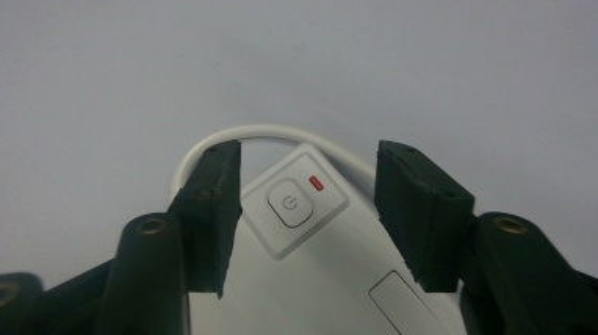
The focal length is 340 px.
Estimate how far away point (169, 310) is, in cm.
5.0
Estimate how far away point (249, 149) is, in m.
0.174
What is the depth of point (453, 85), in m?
0.185
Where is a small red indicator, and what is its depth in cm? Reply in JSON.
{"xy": [313, 180], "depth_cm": 13.9}
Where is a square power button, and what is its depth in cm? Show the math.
Location: (288, 201)
Edges: (275, 183), (303, 221)
Size in pixels = sqrt((303 - 275)^2 + (221 - 183)^2) = 47 px
Real size: about 1.9 cm
Depth = focal length * real size / size in pixels = 340 * 1.9 / 47 = 13.7 cm
